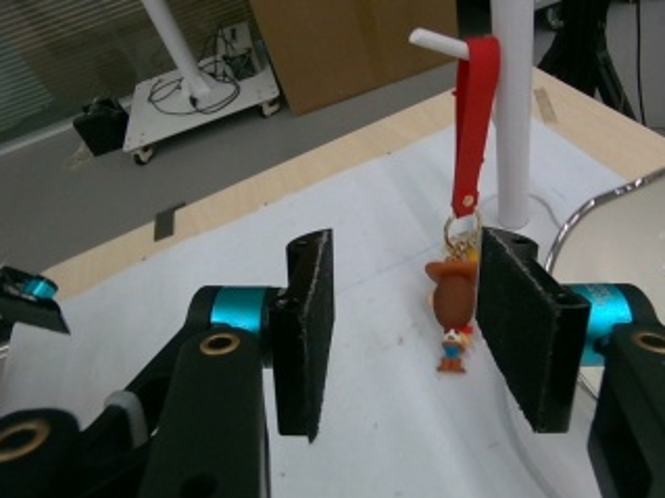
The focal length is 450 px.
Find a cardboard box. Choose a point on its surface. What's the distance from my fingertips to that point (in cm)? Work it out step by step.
Where the fingertips would meet: pixel (396, 275), depth ≈ 11.2 cm
Cardboard box: pixel (340, 48), depth ≈ 168.0 cm
Forward = object depth - fingertip depth = 168.0 - 11.2 = 156.8 cm
Right of the fingertips ≈ -8.0 cm
Down from the fingertips ≈ -75.2 cm
Straight-line distance = √(forward² + right² + down²) = √(156.8² + (-8.0)² + (-75.2)²) = 174.1 cm
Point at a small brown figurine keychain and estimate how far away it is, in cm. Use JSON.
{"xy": [451, 271], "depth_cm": 28.6}
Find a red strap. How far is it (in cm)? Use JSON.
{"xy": [478, 69], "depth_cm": 23.5}
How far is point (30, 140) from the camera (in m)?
2.297
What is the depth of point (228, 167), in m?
1.663
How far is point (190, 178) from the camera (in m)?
1.678
